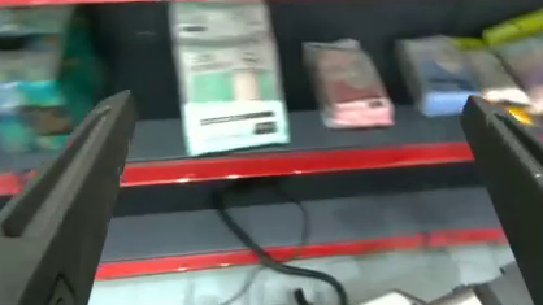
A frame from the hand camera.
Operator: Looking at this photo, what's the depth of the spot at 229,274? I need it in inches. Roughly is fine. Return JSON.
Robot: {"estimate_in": 45}
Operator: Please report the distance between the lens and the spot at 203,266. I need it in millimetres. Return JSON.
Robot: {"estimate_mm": 1115}
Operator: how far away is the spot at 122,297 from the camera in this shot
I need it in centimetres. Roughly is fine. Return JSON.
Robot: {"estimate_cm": 111}
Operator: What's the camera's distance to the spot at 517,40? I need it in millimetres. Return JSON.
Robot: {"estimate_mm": 919}
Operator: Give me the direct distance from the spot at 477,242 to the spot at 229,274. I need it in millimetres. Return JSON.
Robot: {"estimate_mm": 687}
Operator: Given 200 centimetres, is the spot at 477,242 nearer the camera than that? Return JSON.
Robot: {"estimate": true}
